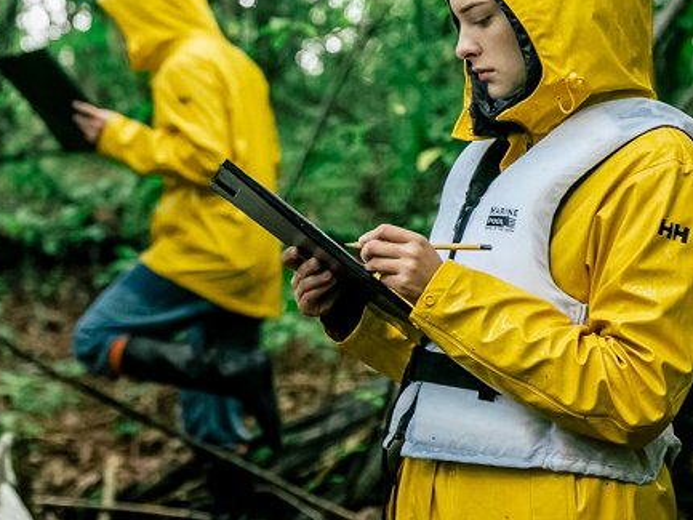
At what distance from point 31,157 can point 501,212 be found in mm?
7307

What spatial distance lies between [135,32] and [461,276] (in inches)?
133

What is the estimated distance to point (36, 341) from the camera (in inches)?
363

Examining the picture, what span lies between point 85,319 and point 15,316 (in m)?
4.84

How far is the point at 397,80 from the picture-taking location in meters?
6.52

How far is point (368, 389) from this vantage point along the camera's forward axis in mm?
5997

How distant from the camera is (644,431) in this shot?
2115mm

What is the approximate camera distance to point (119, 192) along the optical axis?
982 centimetres

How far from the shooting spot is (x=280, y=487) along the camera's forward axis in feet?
16.9

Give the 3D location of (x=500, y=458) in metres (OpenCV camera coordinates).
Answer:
(0.24, 0.32, 2.20)

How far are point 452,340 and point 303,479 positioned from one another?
151 inches

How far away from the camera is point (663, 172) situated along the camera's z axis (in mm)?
2173

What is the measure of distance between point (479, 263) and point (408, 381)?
0.27 meters

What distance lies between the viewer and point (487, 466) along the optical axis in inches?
88.0

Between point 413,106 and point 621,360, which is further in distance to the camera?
point 413,106

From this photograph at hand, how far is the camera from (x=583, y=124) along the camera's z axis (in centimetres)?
227

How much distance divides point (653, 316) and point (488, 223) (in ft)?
1.08

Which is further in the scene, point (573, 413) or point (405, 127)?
point (405, 127)

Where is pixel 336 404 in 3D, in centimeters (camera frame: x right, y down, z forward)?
(-6, 66, 613)

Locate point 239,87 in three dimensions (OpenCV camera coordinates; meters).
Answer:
(-0.42, -0.68, 5.10)
